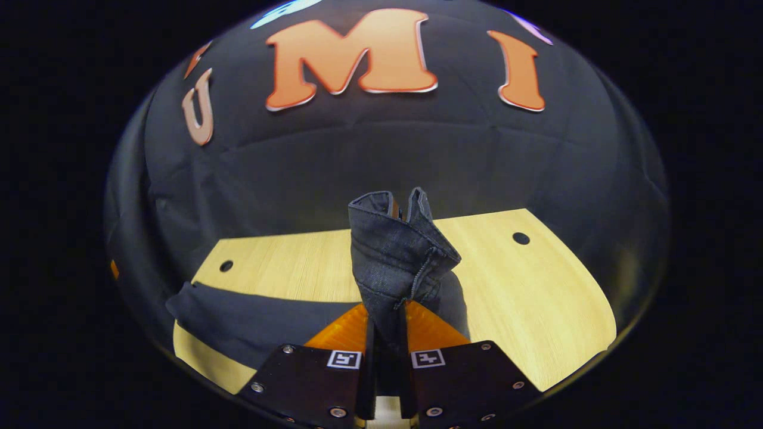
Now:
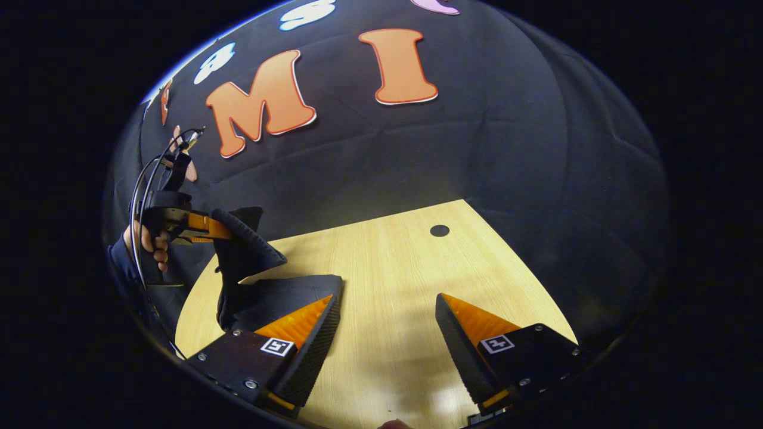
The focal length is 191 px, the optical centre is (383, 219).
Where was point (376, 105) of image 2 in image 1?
[496, 99]
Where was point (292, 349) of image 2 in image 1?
on the gripper
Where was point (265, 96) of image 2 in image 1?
[370, 44]
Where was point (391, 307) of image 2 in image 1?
[510, 318]
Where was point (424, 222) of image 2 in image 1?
[502, 227]
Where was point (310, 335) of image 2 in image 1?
on the gripper
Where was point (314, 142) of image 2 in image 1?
[421, 115]
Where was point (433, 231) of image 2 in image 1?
[515, 238]
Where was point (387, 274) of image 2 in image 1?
[494, 284]
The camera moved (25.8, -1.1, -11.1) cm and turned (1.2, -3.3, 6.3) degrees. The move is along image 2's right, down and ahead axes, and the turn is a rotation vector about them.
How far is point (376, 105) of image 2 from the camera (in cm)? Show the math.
Match in image 1: (496, 99)
Lens distortion: too large to triangulate
Estimated depth ≈ 39.9 cm
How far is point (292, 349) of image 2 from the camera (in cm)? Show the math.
Match in image 1: it moves with the camera, so can't triangulate
Estimated depth ≈ 6.7 cm
